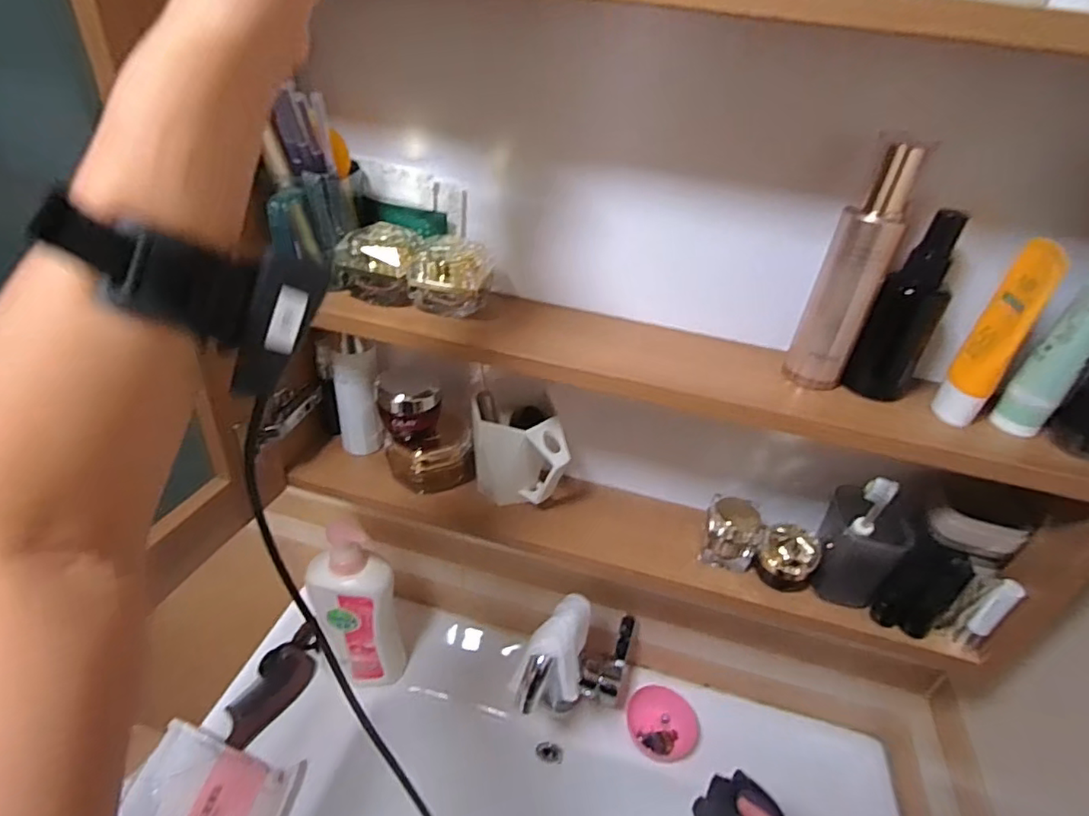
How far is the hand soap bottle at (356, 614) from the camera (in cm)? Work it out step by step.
Edge pixels: (339, 522), (365, 686)
Actual size: about 19.9 cm
Size in the image = sqrt((365 - 339)^2 + (686 - 522)^2) = 166 px
Focal length: about 580 px
Distance = focal length * actual size / size in the image = 580 * 19.9 / 166 = 69.5 cm
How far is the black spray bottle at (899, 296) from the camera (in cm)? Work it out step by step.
Edge pixels: (955, 209), (868, 399)
Actual size: about 14.7 cm
Size in the image = sqrt((955 - 868)^2 + (399 - 209)^2) = 209 px
Distance = focal length * actual size / size in the image = 580 * 14.7 / 209 = 40.8 cm
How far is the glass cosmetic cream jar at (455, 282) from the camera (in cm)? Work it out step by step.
Edge pixels: (408, 276), (491, 276)
Actual size: about 7.0 cm
Size in the image = 491 - 408 = 83 px
Distance = focal length * actual size / size in the image = 580 * 7.0 / 83 = 48.9 cm
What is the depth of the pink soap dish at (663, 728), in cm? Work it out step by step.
Edge pixels: (663, 686), (663, 762)
Actual size: about 9.8 cm
Size in the image = 762 - 686 = 76 px
Distance = focal length * actual size / size in the image = 580 * 9.8 / 76 = 74.8 cm
